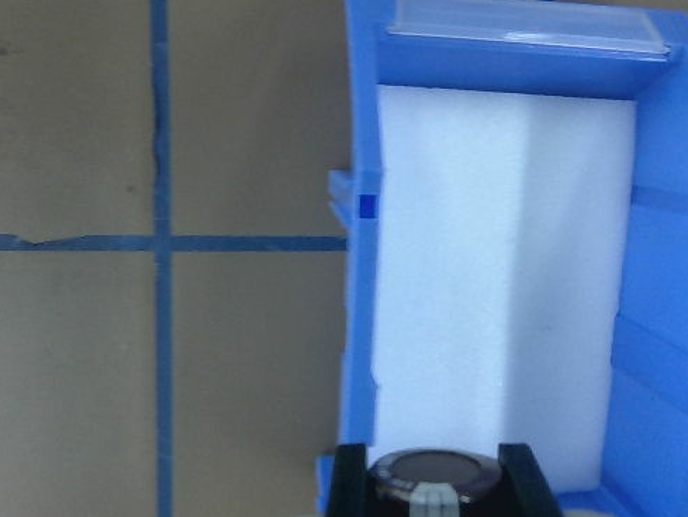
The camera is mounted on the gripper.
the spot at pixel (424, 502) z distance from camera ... 12.6 cm
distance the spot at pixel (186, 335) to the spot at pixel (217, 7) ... 20.1 cm
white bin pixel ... Not in this picture
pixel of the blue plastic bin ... (676, 328)
